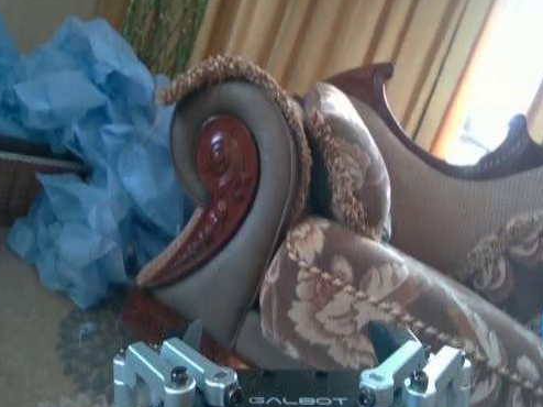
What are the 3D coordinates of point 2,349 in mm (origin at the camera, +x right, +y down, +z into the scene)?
(-572, 232, 746)

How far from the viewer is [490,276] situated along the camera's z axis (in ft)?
4.04

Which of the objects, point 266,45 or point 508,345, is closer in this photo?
point 508,345

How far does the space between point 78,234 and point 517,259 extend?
138.6cm

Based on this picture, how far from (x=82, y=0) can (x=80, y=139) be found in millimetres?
1204

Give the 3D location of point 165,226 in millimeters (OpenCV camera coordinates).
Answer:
(-328, 52, 1102)

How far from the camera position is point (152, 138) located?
3.850 feet

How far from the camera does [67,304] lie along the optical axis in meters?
0.94

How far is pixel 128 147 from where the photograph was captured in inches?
44.50

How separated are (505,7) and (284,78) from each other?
1.21m

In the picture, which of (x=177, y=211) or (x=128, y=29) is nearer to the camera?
(x=177, y=211)

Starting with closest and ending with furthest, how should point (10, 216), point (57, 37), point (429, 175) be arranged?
point (10, 216), point (57, 37), point (429, 175)

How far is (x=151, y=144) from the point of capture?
3.812 ft

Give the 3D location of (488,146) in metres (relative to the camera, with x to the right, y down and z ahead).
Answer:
(1.212, -0.237, 1.996)

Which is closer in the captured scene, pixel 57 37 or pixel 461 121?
pixel 57 37

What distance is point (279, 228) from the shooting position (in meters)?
0.78

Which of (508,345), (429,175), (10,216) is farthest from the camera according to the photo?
(429,175)

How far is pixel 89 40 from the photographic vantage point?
3.703 feet

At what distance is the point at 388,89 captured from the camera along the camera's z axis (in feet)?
6.64

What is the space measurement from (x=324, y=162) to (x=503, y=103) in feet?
5.50

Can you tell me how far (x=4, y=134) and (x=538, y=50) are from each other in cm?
247.1

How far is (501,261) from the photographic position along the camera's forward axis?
1.23 meters

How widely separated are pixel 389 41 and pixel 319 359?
1715mm
